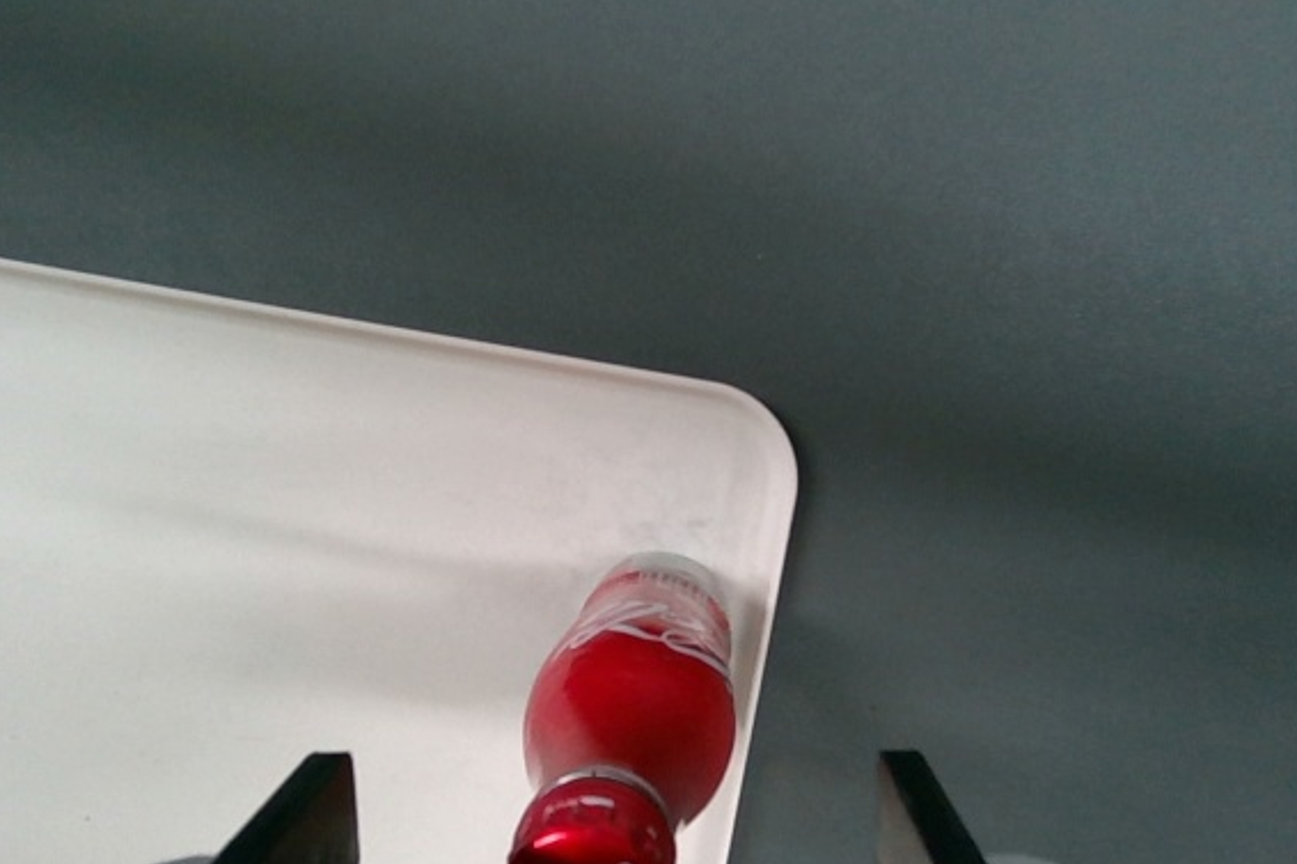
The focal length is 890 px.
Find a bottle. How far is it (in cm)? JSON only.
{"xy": [629, 718], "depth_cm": 18.6}
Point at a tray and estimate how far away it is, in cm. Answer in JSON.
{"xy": [234, 539], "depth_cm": 32.6}
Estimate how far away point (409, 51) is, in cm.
31.4
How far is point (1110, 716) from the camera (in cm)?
31.8
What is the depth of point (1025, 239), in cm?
30.9
